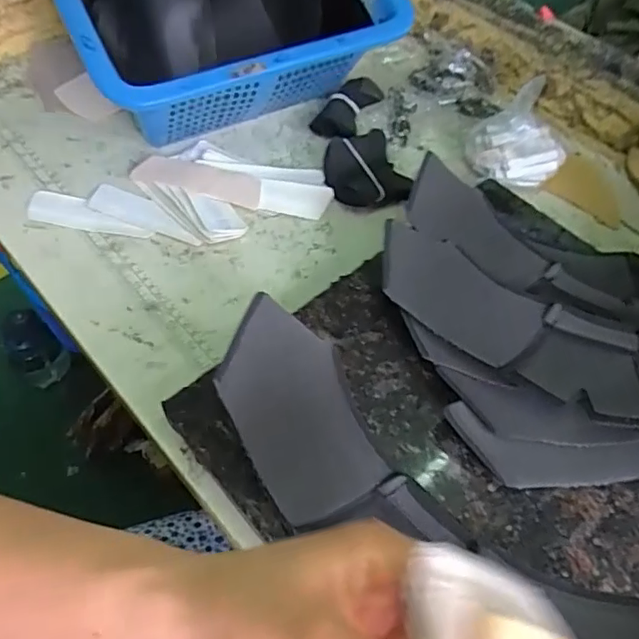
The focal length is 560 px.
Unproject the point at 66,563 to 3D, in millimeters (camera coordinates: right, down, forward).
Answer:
(-113, 109, 249)

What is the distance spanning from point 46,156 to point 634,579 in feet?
1.916

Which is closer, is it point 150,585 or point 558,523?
point 150,585

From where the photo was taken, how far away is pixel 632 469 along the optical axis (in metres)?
0.359

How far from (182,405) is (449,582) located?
230 millimetres

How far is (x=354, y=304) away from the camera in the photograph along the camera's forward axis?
42.7 cm

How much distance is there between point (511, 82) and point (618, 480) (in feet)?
1.561

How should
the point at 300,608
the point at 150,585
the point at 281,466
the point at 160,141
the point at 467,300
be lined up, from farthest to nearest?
the point at 160,141 > the point at 467,300 > the point at 281,466 > the point at 150,585 > the point at 300,608

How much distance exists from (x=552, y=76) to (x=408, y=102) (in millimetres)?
155

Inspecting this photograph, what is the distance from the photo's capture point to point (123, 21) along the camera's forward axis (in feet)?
1.800

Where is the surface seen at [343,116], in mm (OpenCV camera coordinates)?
(25, -210, 578)

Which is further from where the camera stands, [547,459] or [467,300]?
[467,300]

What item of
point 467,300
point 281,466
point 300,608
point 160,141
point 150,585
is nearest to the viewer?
point 300,608

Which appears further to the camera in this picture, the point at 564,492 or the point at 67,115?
the point at 67,115

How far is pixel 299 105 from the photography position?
0.605 m

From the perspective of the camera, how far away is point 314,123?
0.570 meters

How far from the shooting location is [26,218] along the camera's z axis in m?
0.491

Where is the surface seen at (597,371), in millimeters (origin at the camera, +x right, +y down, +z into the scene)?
(187, 35, 374)

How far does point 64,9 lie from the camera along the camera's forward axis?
421 millimetres

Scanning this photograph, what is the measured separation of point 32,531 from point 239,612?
12.1 cm

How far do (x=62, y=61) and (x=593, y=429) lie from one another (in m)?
0.624

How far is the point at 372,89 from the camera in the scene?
59.2 cm

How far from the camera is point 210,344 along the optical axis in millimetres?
433
